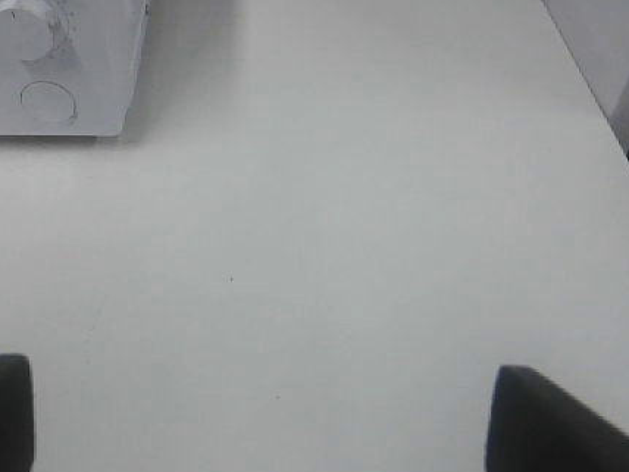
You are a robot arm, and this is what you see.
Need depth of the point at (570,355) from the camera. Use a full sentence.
In this image, the depth of the point at (570,355) is roughly 429 millimeters.

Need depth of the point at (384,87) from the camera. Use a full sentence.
In this image, the depth of the point at (384,87) is roughly 589 millimeters.

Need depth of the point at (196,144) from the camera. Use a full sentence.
In this image, the depth of the point at (196,144) is roughly 530 millimeters.

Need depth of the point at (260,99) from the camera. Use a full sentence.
In this image, the depth of the point at (260,99) is roughly 570 millimeters.

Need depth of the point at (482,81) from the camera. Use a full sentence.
In this image, the depth of the point at (482,81) is roughly 603 millimeters.

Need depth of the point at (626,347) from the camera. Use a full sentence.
In this image, the depth of the point at (626,347) is roughly 435 millimeters.

